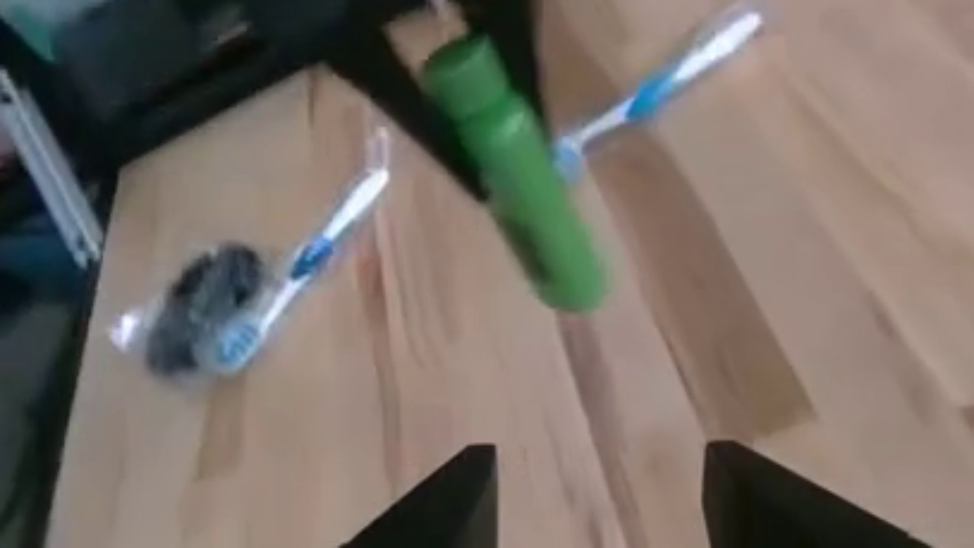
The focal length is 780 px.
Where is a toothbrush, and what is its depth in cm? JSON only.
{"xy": [240, 338], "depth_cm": 43.7}
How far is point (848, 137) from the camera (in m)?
0.369
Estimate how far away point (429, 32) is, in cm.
56.9
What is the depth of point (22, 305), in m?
1.340
